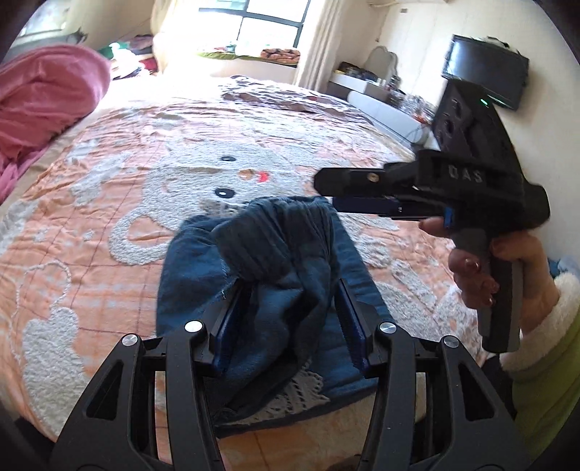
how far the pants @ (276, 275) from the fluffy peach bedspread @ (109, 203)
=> 27.6cm
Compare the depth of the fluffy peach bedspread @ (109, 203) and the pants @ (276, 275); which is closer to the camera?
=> The pants
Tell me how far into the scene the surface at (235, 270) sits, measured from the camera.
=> 11.2cm
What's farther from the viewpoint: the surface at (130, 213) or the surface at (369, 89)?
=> The surface at (369, 89)
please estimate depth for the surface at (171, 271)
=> 15.4cm
